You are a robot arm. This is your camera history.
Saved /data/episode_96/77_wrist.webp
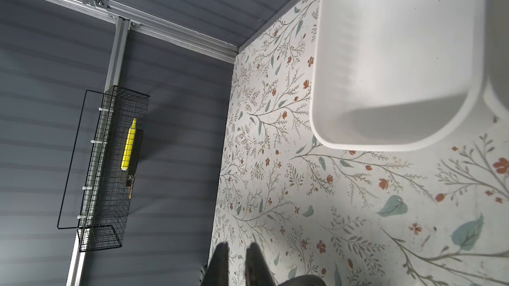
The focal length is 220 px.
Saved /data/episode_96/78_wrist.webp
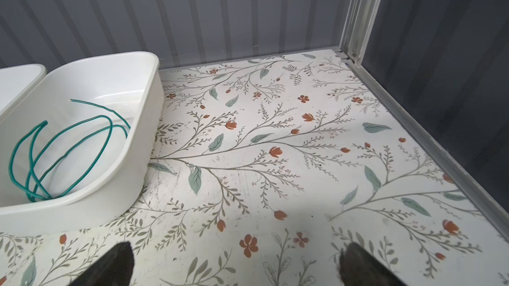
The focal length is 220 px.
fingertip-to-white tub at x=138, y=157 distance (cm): 16.5
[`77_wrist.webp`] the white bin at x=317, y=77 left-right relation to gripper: right
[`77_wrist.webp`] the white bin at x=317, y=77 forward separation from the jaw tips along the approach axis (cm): 22.7
